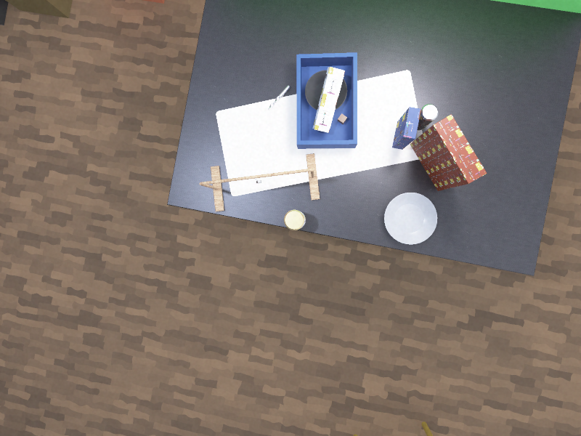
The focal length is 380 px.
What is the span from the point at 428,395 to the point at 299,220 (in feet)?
4.87

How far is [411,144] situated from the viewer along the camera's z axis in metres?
1.31

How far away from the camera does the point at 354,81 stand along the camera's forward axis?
1263 mm

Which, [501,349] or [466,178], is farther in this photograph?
[501,349]

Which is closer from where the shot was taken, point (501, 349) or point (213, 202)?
point (213, 202)

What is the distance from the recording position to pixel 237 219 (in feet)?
7.14

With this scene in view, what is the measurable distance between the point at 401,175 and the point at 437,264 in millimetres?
964

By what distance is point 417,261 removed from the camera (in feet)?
6.90

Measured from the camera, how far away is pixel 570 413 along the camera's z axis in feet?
6.71

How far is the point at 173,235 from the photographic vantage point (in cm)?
220.4

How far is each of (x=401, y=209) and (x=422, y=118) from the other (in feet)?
1.01

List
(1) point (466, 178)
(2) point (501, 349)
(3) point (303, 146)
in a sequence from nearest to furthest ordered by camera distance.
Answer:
(1) point (466, 178) < (3) point (303, 146) < (2) point (501, 349)

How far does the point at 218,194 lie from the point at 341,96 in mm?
547

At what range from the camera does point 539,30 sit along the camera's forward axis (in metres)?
1.29

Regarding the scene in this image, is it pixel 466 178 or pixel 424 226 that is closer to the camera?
pixel 466 178

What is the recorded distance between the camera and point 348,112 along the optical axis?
4.382 ft

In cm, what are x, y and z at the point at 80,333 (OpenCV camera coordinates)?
(-122.1, 67.1, 224.2)

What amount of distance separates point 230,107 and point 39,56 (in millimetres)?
1648

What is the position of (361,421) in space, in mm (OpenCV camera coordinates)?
(391, 1120, 2124)

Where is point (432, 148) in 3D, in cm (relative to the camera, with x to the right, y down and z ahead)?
(42.5, -20.8, 115.1)

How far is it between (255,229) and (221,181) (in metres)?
1.02

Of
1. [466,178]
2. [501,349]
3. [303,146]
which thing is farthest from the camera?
[501,349]

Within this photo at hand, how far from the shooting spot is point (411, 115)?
114.9cm
